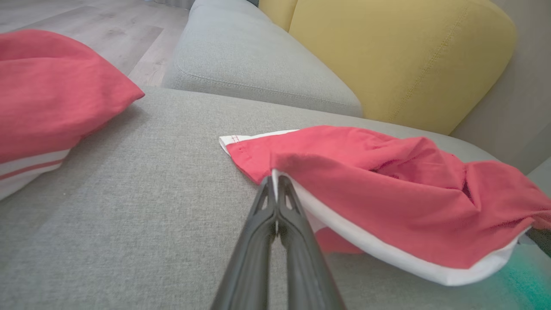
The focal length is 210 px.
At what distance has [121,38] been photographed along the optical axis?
1410mm

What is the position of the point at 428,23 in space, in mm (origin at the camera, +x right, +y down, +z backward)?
(389, -357, -512)

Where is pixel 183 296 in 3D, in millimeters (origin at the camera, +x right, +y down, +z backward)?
(-53, 76, -118)

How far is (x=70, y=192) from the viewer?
14.3 cm

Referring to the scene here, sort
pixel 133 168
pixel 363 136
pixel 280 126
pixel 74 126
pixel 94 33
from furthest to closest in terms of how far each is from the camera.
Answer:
pixel 94 33 → pixel 280 126 → pixel 363 136 → pixel 133 168 → pixel 74 126

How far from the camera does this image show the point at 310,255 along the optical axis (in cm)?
6.4

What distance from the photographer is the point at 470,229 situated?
0.553 ft

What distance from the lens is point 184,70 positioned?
470mm

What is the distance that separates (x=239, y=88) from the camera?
0.490 m

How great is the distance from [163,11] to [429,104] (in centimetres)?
301.4

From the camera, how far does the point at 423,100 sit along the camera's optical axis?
57.3 centimetres

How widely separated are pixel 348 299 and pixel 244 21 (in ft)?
3.665

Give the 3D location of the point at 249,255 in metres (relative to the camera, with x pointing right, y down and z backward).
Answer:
(-0.008, 0.028, -0.064)

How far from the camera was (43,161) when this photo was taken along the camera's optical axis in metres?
0.135

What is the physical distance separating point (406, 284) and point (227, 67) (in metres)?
0.516

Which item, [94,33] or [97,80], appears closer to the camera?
[97,80]

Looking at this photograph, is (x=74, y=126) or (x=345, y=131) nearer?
(x=74, y=126)

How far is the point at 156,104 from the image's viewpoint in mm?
257

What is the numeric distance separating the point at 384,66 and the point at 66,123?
2.395ft

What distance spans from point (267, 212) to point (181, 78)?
484 mm

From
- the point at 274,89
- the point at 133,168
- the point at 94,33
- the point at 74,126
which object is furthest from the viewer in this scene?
the point at 94,33

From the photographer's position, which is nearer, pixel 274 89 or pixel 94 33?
pixel 274 89

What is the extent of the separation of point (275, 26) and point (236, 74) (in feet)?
3.139
